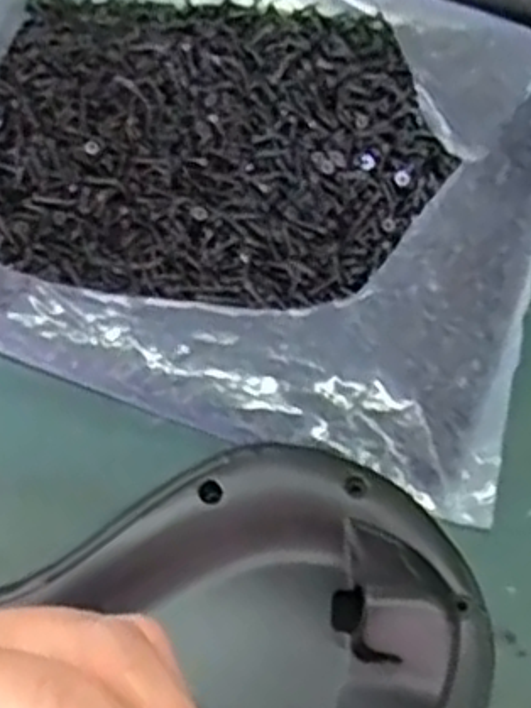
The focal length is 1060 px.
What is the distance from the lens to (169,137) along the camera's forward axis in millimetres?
441

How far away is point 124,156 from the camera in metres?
0.433

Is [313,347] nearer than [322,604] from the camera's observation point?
No

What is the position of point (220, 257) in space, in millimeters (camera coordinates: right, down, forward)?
(-18, -38, 416)

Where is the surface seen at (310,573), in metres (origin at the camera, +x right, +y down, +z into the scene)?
(0.013, 0.065, 0.312)

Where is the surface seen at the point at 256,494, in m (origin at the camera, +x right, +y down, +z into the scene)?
(-0.003, 0.042, 0.315)

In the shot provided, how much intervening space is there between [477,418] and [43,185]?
0.625 ft

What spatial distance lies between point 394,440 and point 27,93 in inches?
8.17

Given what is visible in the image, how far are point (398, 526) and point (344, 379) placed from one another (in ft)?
0.277

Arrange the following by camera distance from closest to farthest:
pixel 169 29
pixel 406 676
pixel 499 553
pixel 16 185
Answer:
1. pixel 406 676
2. pixel 499 553
3. pixel 16 185
4. pixel 169 29

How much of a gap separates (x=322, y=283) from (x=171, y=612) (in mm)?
157

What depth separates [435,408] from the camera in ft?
1.289

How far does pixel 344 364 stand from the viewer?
392 mm

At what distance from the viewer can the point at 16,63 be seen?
0.443 meters

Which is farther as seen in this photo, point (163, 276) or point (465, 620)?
point (163, 276)

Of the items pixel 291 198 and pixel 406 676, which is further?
pixel 291 198

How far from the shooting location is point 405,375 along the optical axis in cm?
39.6

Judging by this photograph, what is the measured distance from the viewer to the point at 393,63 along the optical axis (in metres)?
0.452

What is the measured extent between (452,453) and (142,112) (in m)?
0.189

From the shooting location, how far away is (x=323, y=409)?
386mm

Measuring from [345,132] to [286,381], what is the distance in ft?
0.368

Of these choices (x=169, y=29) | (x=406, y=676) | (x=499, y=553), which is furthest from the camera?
(x=169, y=29)

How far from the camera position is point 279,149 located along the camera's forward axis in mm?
436
